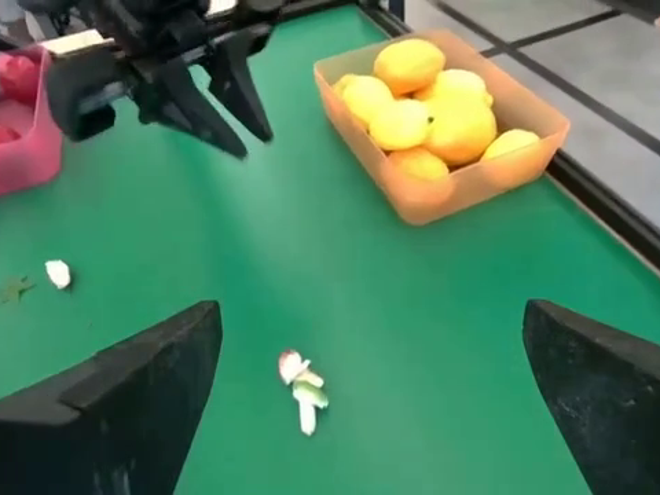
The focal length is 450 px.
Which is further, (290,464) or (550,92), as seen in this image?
(550,92)

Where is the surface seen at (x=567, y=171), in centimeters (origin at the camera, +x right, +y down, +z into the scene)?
(24.9, -8.0, 46.7)

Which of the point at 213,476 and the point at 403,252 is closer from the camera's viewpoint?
the point at 213,476

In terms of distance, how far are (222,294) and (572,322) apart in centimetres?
37.1

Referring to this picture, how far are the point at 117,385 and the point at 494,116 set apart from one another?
0.475 metres

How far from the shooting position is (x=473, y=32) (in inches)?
97.99

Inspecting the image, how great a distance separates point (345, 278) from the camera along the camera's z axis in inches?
16.73

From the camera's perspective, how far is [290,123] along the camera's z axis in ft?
1.955

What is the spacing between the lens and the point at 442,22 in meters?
2.607

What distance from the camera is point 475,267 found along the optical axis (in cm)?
41.9

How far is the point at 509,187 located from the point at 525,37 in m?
2.374

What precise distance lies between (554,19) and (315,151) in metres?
2.597

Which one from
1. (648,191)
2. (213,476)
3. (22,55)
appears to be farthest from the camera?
(648,191)

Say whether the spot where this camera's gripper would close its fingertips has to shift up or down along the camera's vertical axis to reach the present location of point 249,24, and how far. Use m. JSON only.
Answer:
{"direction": "up", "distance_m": 0.191}

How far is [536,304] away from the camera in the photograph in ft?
0.337

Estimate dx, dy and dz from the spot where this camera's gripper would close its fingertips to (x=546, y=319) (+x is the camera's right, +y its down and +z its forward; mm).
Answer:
(36, -3, -13)

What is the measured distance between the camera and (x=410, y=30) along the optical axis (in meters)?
0.701

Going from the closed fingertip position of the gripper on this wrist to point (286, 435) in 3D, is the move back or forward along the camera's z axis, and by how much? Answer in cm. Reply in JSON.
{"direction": "forward", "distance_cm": 23.0}

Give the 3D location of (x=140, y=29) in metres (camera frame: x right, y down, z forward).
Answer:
(-0.124, -0.143, 0.294)

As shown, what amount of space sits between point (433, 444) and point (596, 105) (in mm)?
2111

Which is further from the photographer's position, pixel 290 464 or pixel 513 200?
pixel 513 200

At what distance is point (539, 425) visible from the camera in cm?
32.6

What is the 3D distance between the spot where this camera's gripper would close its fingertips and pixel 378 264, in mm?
325

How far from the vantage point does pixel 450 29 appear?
8.339 feet

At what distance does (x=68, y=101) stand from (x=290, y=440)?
0.899 feet

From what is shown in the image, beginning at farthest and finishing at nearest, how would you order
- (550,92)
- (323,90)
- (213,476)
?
1. (550,92)
2. (323,90)
3. (213,476)

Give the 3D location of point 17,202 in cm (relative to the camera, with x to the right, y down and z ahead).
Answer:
(-38.3, -5.5, 54.7)
